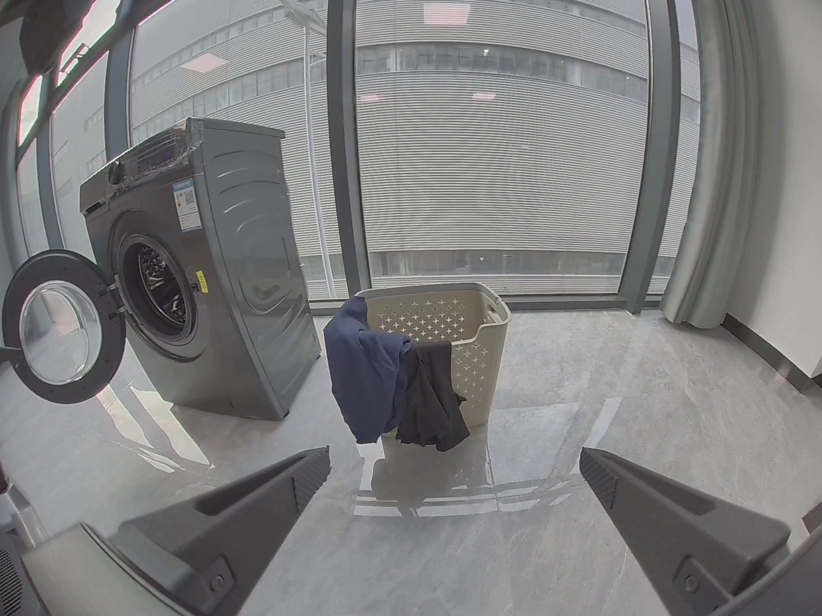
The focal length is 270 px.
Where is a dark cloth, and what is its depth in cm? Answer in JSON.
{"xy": [365, 358], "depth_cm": 50.7}
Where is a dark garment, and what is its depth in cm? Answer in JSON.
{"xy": [431, 419], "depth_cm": 57.0}
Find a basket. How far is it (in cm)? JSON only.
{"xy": [463, 313], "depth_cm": 81.9}
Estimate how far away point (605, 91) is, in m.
0.94
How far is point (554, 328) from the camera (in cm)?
124.1
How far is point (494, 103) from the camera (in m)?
0.98
